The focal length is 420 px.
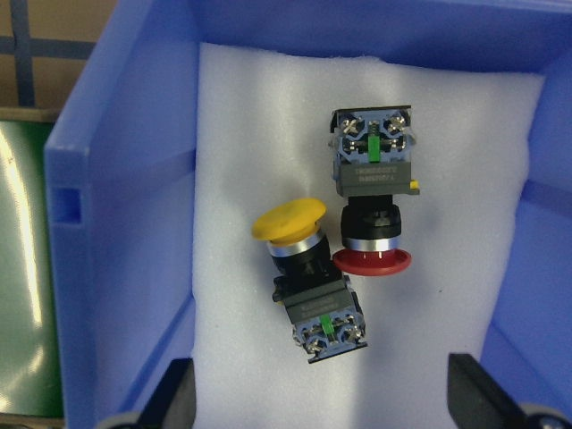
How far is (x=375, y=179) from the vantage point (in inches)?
7.31

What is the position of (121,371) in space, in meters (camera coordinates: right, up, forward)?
(-0.059, -0.056, 0.148)

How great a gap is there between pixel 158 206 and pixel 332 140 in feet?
0.276

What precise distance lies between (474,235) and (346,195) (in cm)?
8.4

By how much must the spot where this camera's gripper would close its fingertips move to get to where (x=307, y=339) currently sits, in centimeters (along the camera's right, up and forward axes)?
(-0.2, -0.6, 5.2)

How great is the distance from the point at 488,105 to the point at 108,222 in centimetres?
18.4

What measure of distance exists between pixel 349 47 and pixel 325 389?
0.631 feet

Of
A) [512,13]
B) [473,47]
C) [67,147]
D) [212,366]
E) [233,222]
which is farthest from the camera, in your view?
[212,366]

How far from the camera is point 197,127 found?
21.3cm

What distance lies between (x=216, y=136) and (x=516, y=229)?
0.165 m

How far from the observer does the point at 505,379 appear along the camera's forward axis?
0.717 ft

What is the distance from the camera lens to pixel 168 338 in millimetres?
198

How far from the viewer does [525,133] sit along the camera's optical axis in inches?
8.27

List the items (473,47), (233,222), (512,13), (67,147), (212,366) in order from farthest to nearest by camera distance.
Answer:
(212,366) → (233,222) → (473,47) → (512,13) → (67,147)

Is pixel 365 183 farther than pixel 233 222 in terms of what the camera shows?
No

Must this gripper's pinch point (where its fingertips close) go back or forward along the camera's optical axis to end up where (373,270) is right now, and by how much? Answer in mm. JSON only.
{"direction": "forward", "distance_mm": 30}

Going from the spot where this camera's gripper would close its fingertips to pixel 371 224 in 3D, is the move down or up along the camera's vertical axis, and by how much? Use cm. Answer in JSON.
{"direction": "up", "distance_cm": 5.3}

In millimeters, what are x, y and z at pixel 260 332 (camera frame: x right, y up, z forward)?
(-16, -68, 241)

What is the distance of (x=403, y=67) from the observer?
0.205 meters

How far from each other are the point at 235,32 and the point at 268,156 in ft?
0.201

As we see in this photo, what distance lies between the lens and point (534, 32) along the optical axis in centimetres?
18.0

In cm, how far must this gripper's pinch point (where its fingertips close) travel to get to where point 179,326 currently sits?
8.4

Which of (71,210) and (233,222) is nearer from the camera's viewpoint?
(71,210)

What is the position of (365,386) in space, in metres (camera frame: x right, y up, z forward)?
(0.046, -0.103, 0.249)

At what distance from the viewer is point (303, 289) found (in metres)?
0.203

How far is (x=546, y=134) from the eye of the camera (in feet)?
0.659
